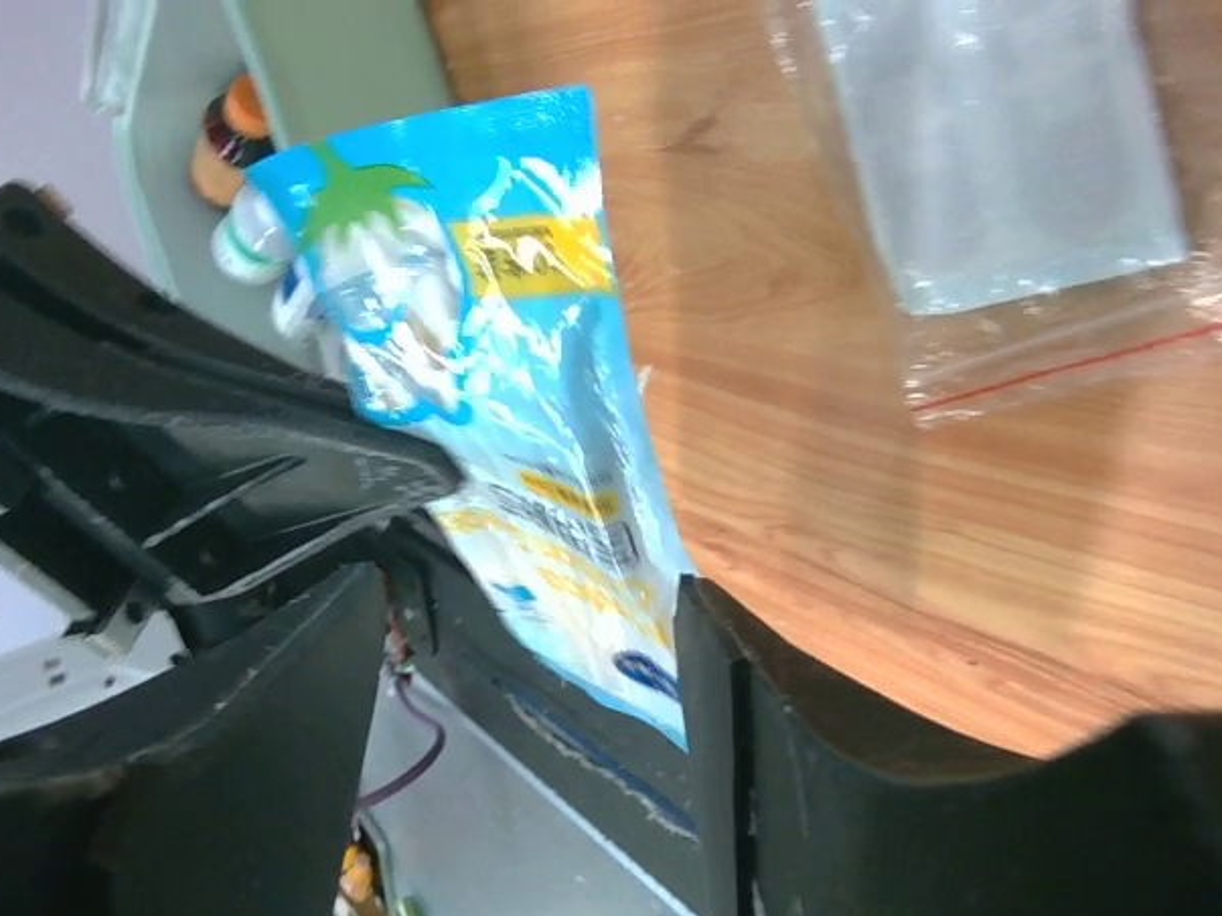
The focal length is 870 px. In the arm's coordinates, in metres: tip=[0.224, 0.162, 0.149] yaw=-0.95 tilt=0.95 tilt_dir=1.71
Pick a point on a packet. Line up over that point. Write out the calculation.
Packet: pixel (521, 467)
Spot straight below the gripper: (661, 524)
Offset right in the image ≈ -0.029 m
Offset up in the image ≈ 0.005 m
Image right, in the arm's axes = (cos(yaw), sin(yaw)) = (cos(-0.95), sin(-0.95)) = (0.582, -0.813)
Image up, in the arm's axes = (-sin(yaw), cos(yaw)) = (0.813, 0.582)
Move = offset right × image right + offset up × image up = -0.029 × (0.582, -0.813) + 0.005 × (0.813, 0.582) = (-0.013, 0.026) m
Goal = tip + move = (0.224, 0.162) + (-0.013, 0.026) = (0.211, 0.188) m
Length of the move = √((-0.013)² + 0.026²) = 0.029 m
Lined up to begin with (within 0.02 m)? 0.029 ≥ 0.02, so no
